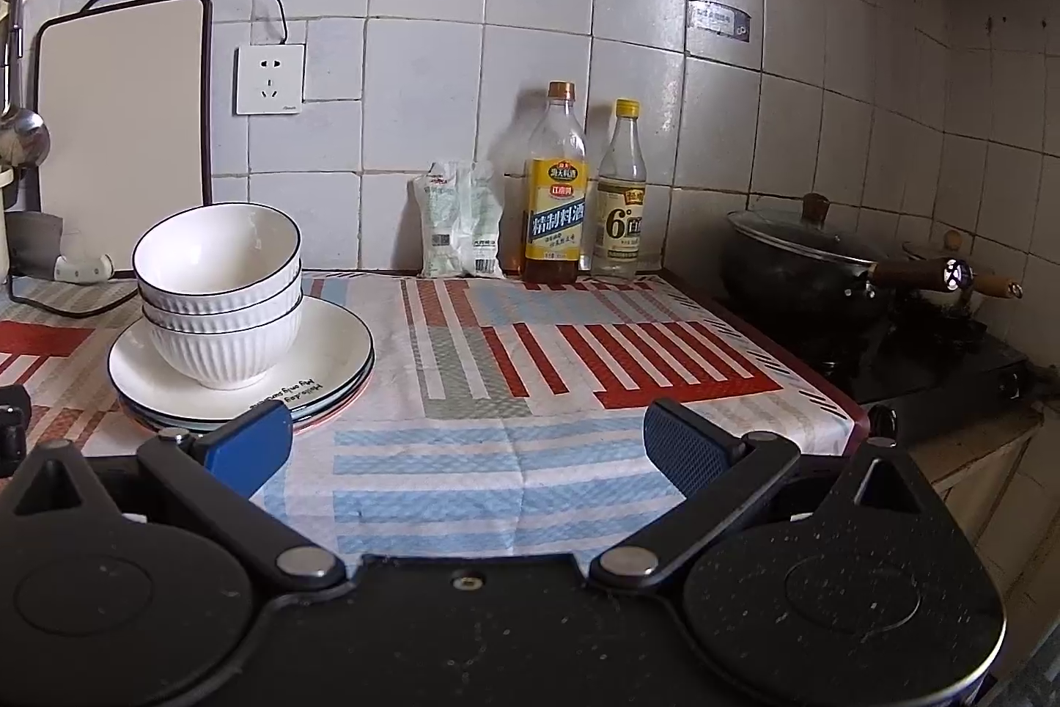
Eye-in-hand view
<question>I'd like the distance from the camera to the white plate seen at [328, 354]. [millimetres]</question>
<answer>Approximately 435 millimetres.</answer>
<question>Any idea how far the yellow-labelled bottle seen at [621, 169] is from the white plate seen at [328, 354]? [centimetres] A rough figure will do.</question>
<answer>Approximately 47 centimetres.</answer>
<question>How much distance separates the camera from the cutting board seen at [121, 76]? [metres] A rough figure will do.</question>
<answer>Approximately 0.56 metres.</answer>
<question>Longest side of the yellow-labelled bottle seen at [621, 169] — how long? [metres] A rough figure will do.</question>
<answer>Approximately 0.25 metres.</answer>
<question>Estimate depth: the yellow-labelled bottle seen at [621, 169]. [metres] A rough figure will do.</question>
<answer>Approximately 0.70 metres.</answer>
